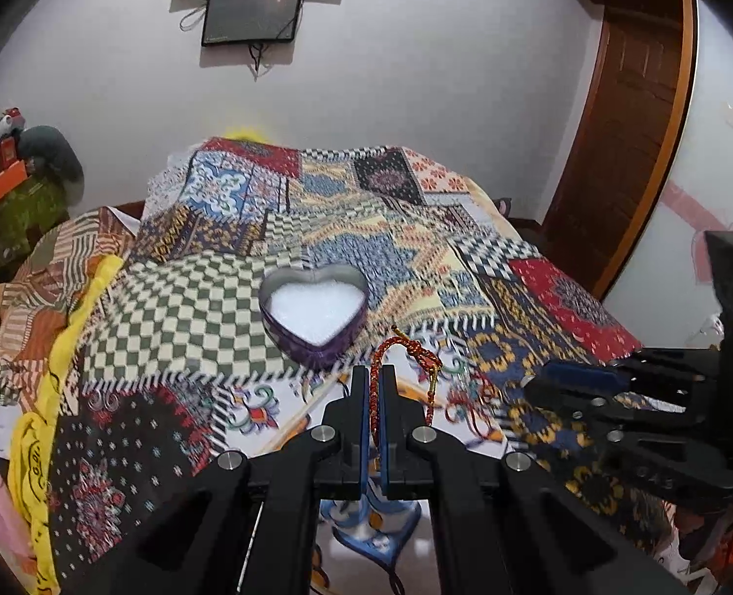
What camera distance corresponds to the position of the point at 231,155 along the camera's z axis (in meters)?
0.530

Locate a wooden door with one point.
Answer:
[625, 145]

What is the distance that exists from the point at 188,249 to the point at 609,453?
481 mm

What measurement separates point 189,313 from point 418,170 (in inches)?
25.99

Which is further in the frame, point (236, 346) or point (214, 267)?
point (214, 267)

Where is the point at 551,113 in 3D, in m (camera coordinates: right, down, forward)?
(1.224, -1.234, 1.448)

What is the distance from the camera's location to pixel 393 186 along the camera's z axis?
27.49 inches

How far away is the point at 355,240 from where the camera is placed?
14.84 inches

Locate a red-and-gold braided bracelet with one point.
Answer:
(411, 346)

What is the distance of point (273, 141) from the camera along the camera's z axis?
1.230 metres

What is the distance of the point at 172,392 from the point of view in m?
0.197

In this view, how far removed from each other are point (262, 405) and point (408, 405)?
0.155 m

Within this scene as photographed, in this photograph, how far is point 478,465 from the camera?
0.220ft

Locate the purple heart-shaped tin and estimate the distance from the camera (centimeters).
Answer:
[313, 314], 26.0 centimeters

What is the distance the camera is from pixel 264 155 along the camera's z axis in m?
0.645

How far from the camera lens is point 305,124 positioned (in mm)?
1219

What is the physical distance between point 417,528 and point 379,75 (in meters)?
1.547

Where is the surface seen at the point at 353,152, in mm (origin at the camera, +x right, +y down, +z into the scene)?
(-37, -404, 769)

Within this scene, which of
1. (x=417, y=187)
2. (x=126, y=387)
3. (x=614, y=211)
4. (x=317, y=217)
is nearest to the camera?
(x=126, y=387)

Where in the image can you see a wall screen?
(249, 12)

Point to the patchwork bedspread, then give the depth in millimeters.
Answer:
(203, 317), 260 millimeters

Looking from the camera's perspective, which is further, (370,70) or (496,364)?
(370,70)
